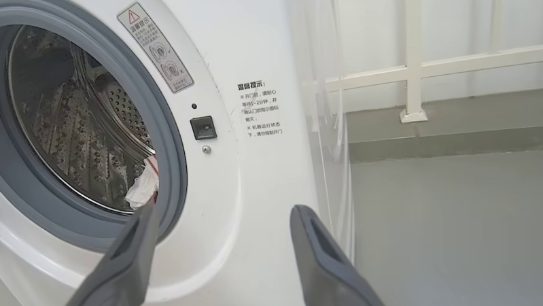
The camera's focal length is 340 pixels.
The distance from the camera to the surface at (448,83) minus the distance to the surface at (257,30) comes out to 776 mm.
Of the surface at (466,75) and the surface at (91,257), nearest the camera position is the surface at (91,257).
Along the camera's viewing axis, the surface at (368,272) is 663 mm out.
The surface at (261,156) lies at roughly 270 mm from the camera.
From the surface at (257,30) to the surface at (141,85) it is 122 mm.
